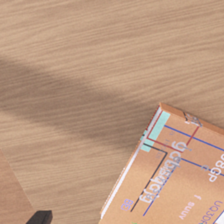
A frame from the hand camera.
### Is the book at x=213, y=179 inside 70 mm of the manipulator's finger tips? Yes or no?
No.

